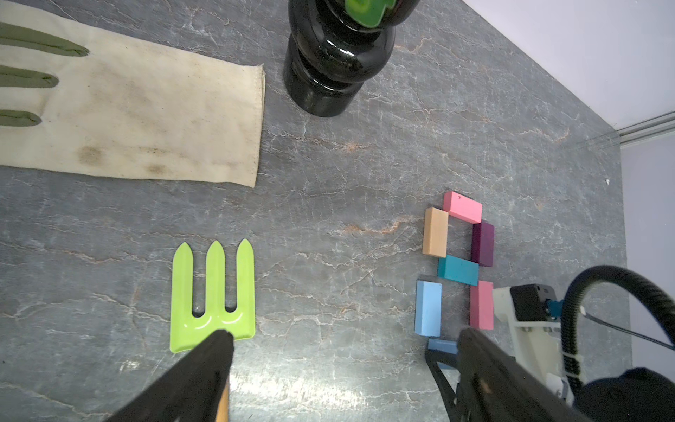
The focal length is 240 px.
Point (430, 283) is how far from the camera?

About 30.1 cm.

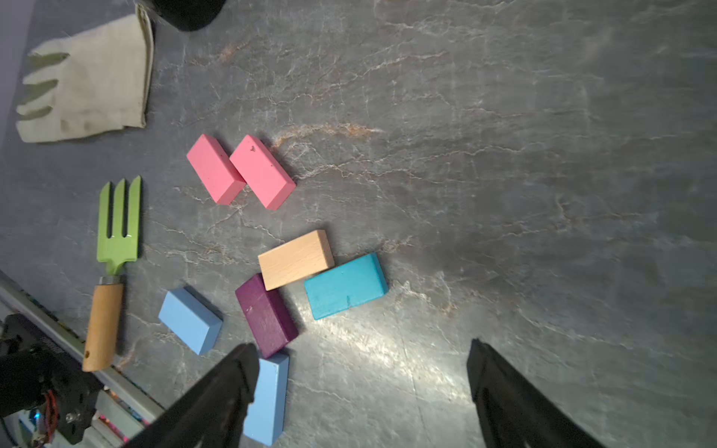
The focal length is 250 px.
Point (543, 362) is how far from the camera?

About 15.8 cm.

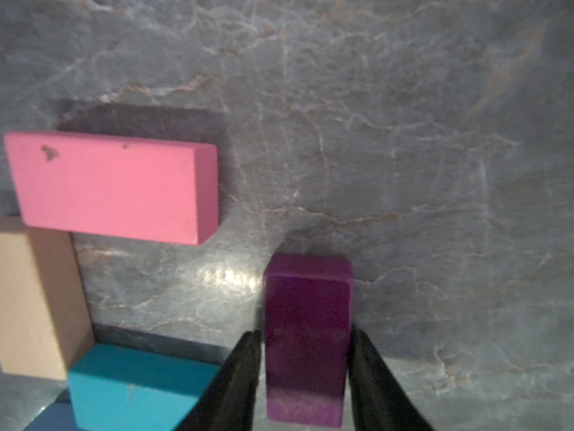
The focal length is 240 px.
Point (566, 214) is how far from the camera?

About 7.3 cm.

